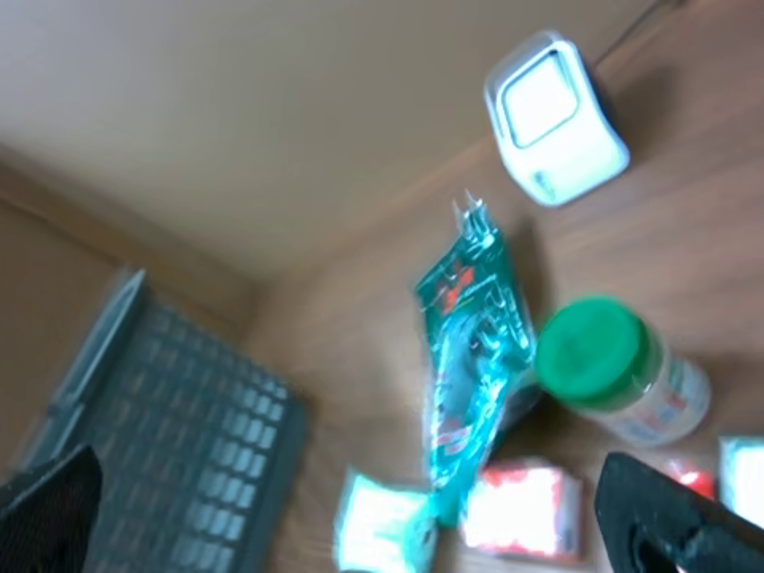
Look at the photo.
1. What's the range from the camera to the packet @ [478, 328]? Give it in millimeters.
463 mm
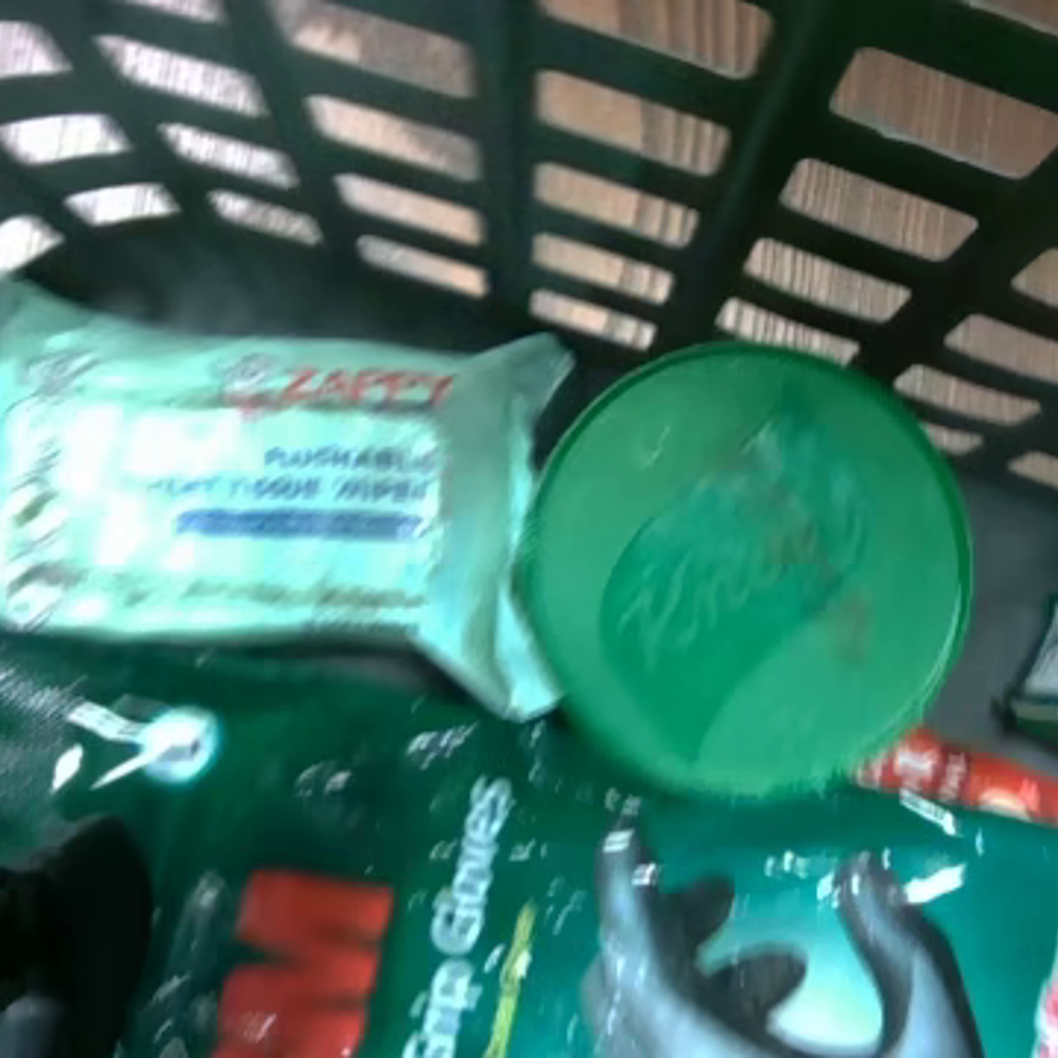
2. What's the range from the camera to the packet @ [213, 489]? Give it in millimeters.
184 mm
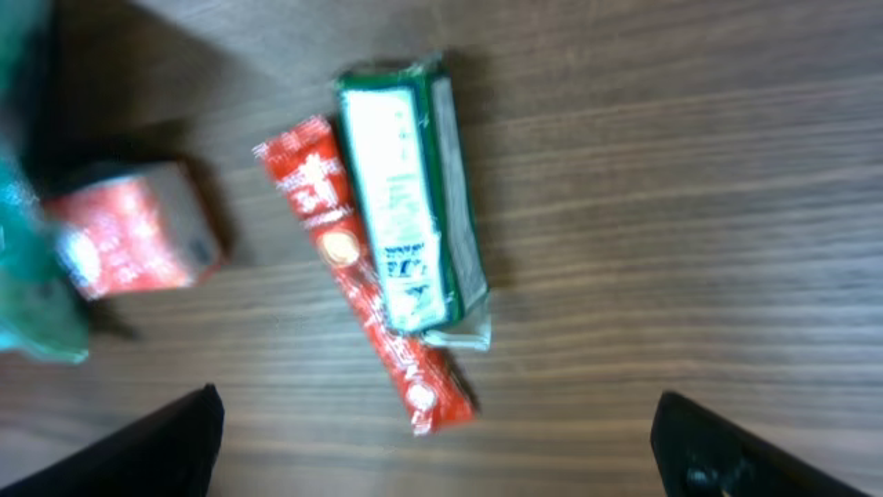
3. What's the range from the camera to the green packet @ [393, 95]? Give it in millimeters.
135 mm
